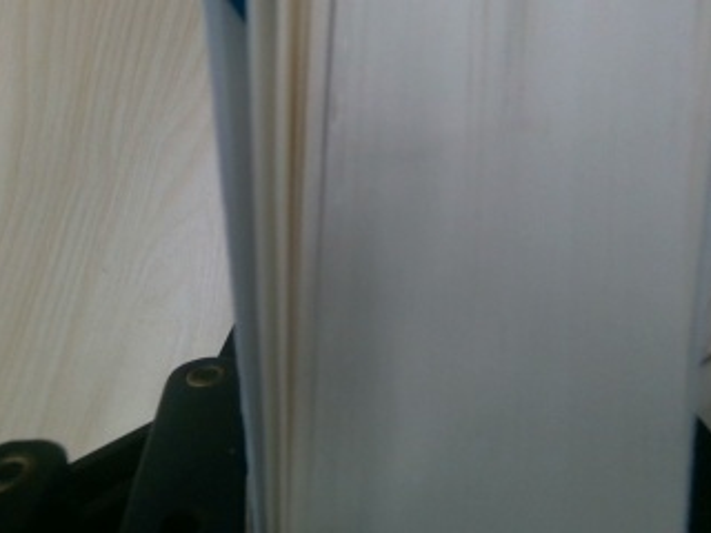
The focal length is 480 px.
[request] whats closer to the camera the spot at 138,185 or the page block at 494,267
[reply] the page block at 494,267
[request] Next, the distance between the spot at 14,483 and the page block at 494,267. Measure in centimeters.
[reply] roughly 6.6 centimeters
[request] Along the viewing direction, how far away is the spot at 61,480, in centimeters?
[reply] roughly 6.3 centimeters
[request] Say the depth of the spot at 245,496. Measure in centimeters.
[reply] roughly 6.0 centimeters
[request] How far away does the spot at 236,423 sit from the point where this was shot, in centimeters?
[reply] roughly 7.3 centimeters
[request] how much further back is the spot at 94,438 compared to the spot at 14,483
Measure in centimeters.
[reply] roughly 19.6 centimeters
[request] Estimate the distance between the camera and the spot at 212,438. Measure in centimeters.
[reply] roughly 7.0 centimeters
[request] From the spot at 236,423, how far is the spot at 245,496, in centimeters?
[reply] roughly 1.5 centimeters
